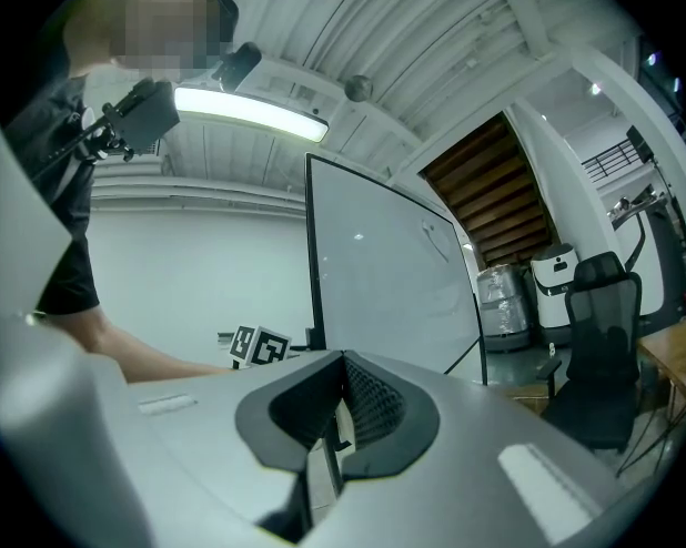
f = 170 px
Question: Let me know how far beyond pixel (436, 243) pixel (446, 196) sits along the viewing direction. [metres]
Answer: 1.12m

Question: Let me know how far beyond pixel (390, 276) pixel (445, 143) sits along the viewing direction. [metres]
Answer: 0.73m

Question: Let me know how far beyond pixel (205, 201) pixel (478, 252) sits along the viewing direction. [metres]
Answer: 0.57m

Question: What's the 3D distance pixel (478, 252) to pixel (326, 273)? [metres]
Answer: 2.95m

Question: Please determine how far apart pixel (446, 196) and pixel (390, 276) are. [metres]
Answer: 2.18m

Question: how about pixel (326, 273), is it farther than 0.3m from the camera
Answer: yes

